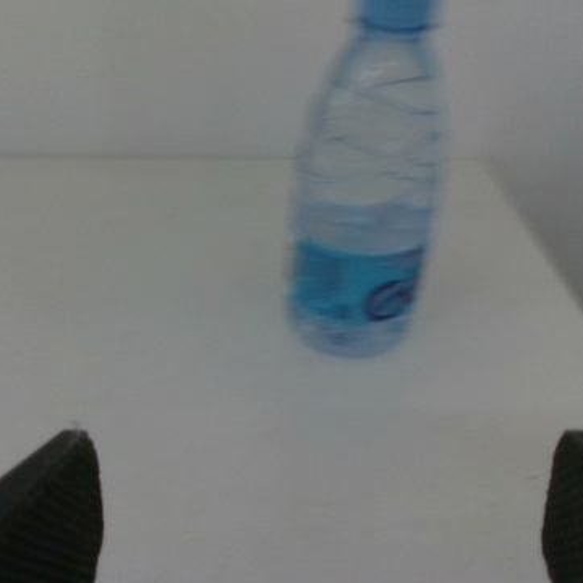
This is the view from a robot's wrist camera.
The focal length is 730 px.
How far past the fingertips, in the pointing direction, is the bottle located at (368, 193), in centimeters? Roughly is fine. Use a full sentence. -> Looking down the gripper's axis, the fingertips are behind the bottle located at (368, 193) by 20 centimeters.
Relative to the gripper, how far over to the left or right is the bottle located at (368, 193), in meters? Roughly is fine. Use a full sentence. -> The side-to-side move that centers the gripper on the bottle located at (368, 193) is 0.03 meters to the right.
